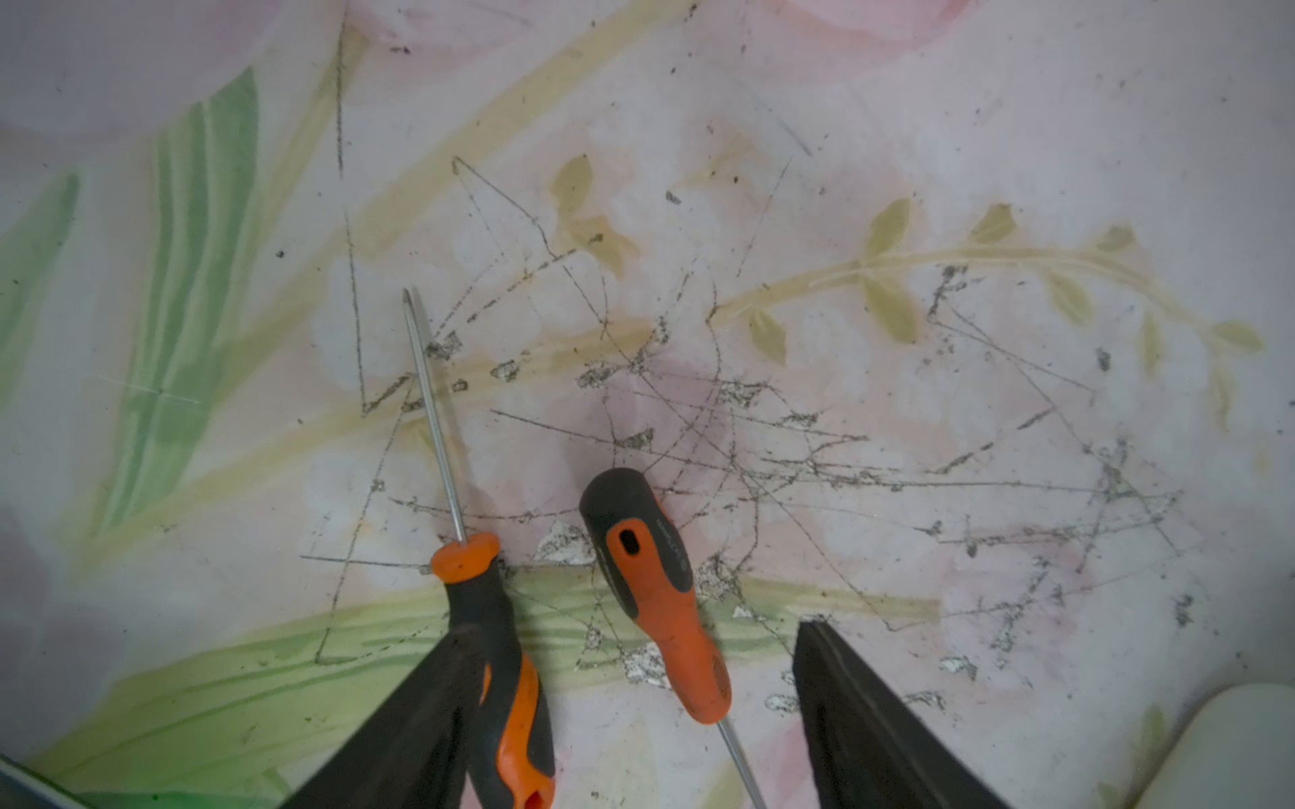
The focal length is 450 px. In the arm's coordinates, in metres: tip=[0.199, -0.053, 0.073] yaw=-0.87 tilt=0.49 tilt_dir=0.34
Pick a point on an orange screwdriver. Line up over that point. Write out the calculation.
Orange screwdriver: at (655, 595)
Where the gripper would land: (615, 579)
Error right in the image ≈ 0.011 m
Error up in the image ≈ -0.005 m
Image right, in the arm's axes = (cos(yaw), sin(yaw)) = (cos(-0.87), sin(-0.87)) = (0.645, -0.764)
Image up, in the arm's axes = (-sin(yaw), cos(yaw)) = (0.764, 0.645)
Move = error right × image right + error up × image up = 0.011 × (0.645, -0.764) + (-0.005) × (0.764, 0.645) = (0.003, -0.012) m
Target = tip + move = (0.199, -0.053) + (0.003, -0.012) = (0.202, -0.065) m
Distance to move = √(0.003² + (-0.012)²) = 0.012 m
Already lined up (within 0.02 m)? 0.012 < 0.02, so yes
